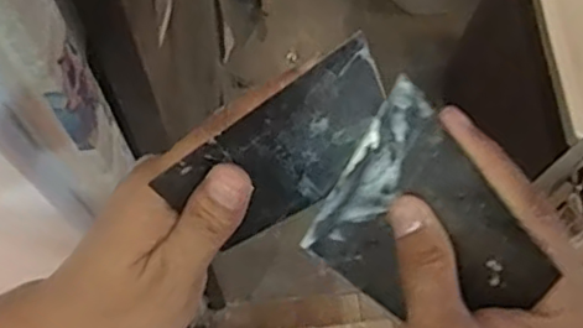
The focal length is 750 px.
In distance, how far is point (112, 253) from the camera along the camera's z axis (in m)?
0.305

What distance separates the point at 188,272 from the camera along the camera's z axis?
308 mm

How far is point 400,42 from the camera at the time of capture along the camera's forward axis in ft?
7.995

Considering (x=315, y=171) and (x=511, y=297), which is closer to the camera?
(x=511, y=297)

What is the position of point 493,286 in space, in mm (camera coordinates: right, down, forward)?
(83, 51, 312)

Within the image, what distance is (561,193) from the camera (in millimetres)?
1312

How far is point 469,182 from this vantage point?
0.305 m

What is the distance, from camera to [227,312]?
218.6 centimetres

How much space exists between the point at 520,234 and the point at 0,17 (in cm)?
32.0

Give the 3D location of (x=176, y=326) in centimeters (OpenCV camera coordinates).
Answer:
(-4.9, 6.9, 31.9)

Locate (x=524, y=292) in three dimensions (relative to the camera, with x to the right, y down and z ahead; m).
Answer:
(0.093, 0.051, 0.301)

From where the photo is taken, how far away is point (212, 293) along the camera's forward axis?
6.819ft

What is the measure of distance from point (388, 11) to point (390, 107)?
2.183m

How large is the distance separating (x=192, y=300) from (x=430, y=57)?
213.4 cm

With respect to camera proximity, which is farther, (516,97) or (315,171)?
(516,97)

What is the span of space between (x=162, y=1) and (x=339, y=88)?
0.599 meters

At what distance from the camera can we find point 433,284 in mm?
308

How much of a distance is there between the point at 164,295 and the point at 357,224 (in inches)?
3.90

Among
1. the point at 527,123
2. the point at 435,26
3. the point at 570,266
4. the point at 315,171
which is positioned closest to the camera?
the point at 570,266

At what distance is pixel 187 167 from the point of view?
0.964 feet

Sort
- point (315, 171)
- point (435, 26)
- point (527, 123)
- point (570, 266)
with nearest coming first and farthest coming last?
point (570, 266)
point (315, 171)
point (527, 123)
point (435, 26)

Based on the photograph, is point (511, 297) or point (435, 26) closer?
point (511, 297)

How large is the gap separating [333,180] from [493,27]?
1.756 metres
